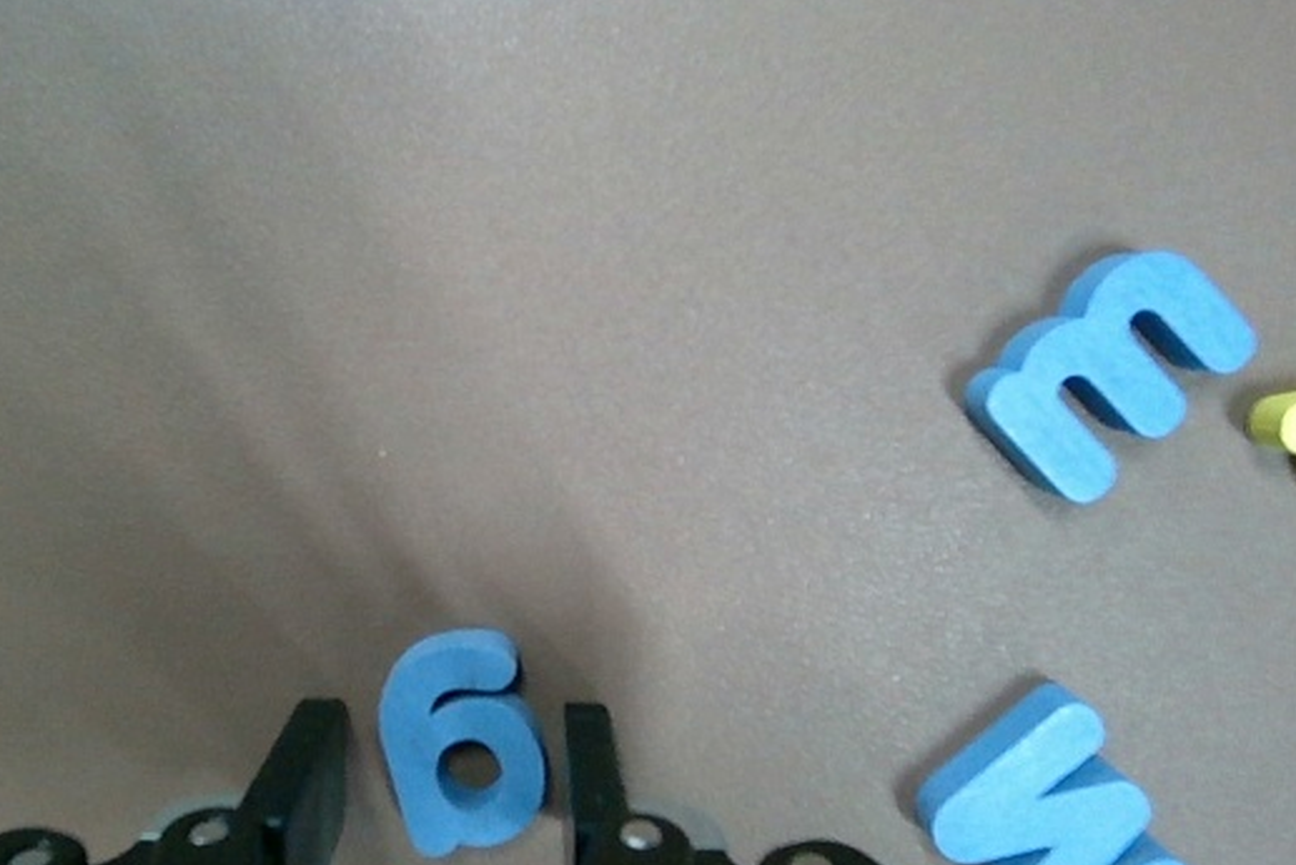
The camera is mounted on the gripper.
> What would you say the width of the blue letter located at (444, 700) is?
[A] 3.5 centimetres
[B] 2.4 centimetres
B
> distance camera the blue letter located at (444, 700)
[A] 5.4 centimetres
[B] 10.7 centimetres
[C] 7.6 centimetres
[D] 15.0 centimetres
D
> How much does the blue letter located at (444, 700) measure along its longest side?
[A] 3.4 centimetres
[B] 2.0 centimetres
A
